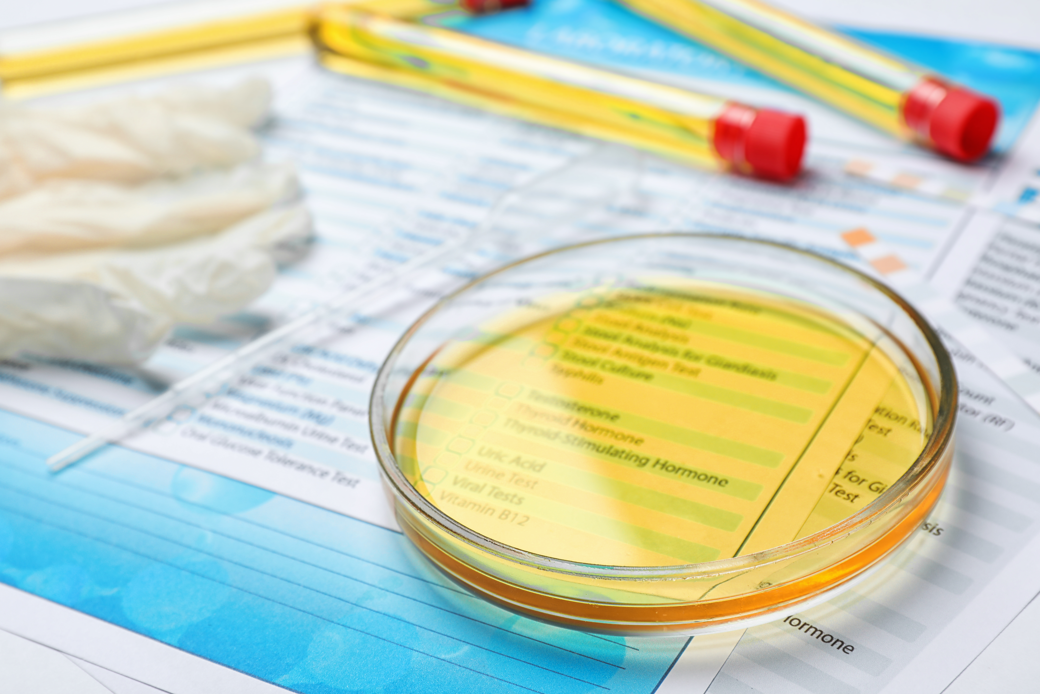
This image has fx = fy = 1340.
Q: Can I get the width of the test tube @ column 564, row 94 (centimetres)?
A: 1.4
Q: Can I get the width of the red test tube cap @ column 952, row 119 (centimetres)?
A: 1.3
Q: Quick one: depth of the petri dish rim (centimetres)?
A: 18.1
Q: What's the overall length of the petri dish rim (centimetres)?
A: 8.1
Q: Range to the clear plastic pipette (centimetres)?
A: 24.3
Q: Give me the longest visible dimension of the red test tube cap @ column 952, row 119. Give it in centimetres.
A: 1.9
